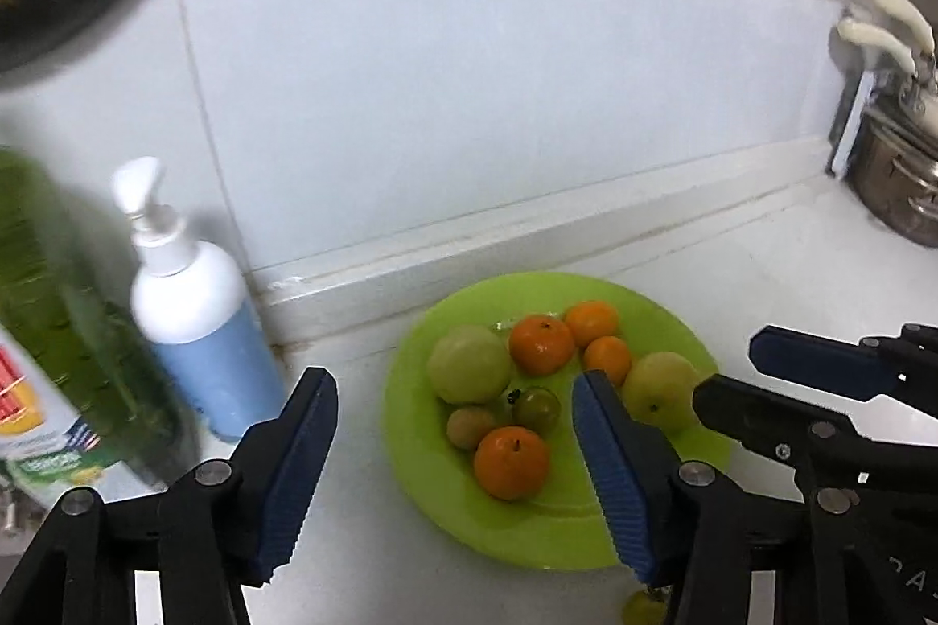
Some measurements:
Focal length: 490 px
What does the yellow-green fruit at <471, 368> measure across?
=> 2.0 inches
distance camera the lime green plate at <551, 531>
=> 8.9 inches
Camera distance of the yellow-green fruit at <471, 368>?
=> 10.8 inches
